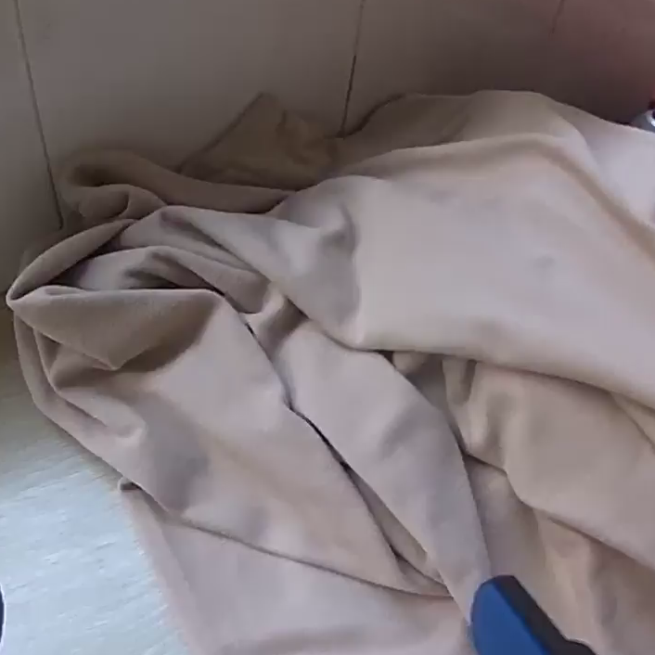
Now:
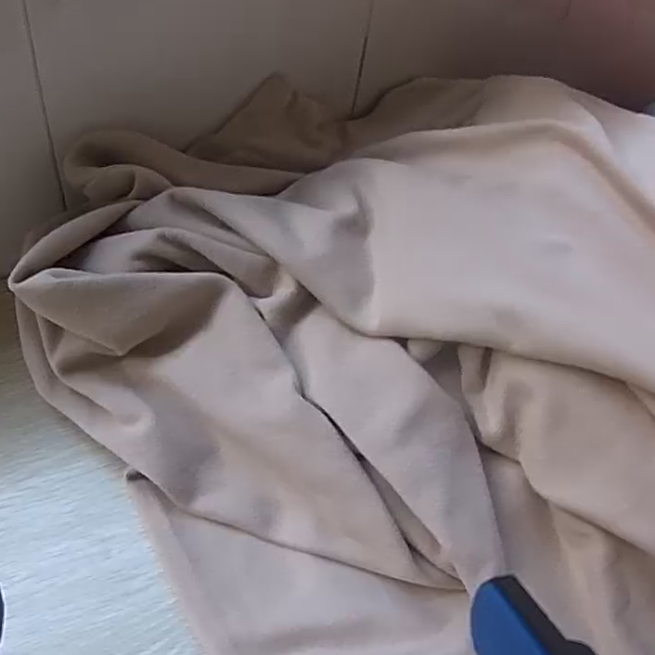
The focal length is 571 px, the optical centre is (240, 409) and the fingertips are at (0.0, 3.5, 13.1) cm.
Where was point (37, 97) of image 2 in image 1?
[33, 119]
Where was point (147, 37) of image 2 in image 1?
[140, 59]
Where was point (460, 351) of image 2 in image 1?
[445, 363]
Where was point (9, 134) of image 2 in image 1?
[5, 155]
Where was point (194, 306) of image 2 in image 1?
[186, 322]
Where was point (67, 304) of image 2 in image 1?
[63, 320]
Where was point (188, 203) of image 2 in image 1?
[180, 222]
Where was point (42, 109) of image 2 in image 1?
[38, 130]
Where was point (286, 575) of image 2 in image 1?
[277, 583]
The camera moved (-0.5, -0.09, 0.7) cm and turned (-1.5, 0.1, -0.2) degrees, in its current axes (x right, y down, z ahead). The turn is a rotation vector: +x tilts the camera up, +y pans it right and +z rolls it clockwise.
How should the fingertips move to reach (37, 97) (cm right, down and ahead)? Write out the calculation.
Match in image 1: (33, 119)
Lens distortion: too large to triangulate
Depth ≈ 24.3 cm
Right of the camera ≈ -10.2 cm
Down from the camera ≈ -15.7 cm
From the fingertips = (right, down, depth) - fingertips = (-10.2, -15.7, 24.3) - (0.0, 3.5, 13.1) = (-10.2, -19.2, 11.2) cm
Between the fingers? no
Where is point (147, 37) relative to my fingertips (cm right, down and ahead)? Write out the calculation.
Match in image 1: (140, 59)
Lens distortion: too large to triangulate
Depth ≈ 24.0 cm
Right of the camera ≈ -4.7 cm
Down from the camera ≈ -18.7 cm
From the fingertips = (right, down, depth) - fingertips = (-4.7, -18.7, 24.0) - (0.0, 3.5, 13.1) = (-4.7, -22.2, 10.9) cm
Between the fingers? no
